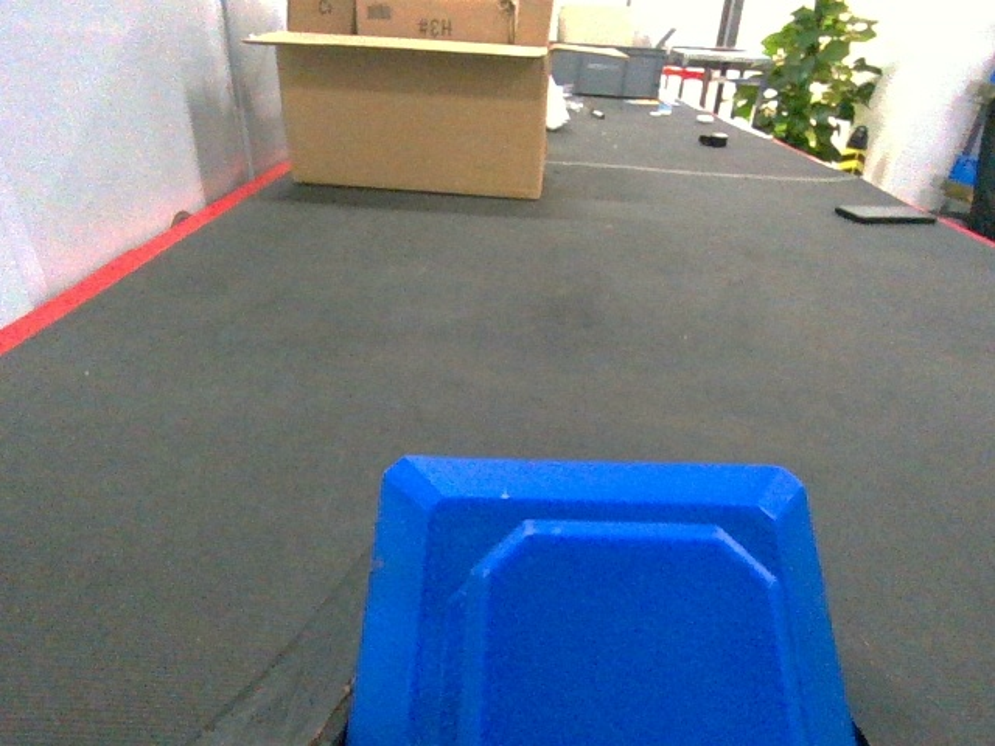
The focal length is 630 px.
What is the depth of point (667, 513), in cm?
6.8
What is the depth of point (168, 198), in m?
0.93
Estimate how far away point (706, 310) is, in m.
0.76
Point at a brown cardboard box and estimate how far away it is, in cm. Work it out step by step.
Location: (443, 27)
Endpoints: (358, 21), (513, 21)
Span in the image = 513 - 358 = 155 px
True span: about 26.3 cm
Distance from the camera = focal length * true span / span in the image = 630 * 26.3 / 155 = 106.9 cm
